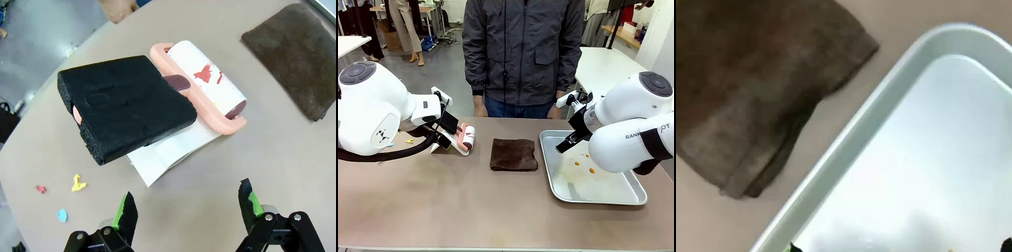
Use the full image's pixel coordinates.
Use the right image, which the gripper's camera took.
Input: Quick one: depth of the metal tray near (873, 115)?
[A] 24.2 cm
[B] 12.1 cm
[C] 17.2 cm
[D] 34.2 cm
Output: [A] 24.2 cm
Input: Need depth of point (888, 183) from the camera.
[A] 44.6 cm
[B] 24.9 cm
Output: [B] 24.9 cm
Input: Where along the depth axis is point (736, 163), counting from the camera?
[A] 37.9 cm
[B] 9.1 cm
[C] 23.5 cm
[D] 14.6 cm
Output: [C] 23.5 cm
Input: Is point (977, 7) farther from the camera than point (742, 87)?
[A] No
[B] Yes
Output: [B] Yes
Input: Depth-wise, which is further back, point (883, 50) or point (734, 188)?
[A] point (883, 50)
[B] point (734, 188)
Output: [A] point (883, 50)
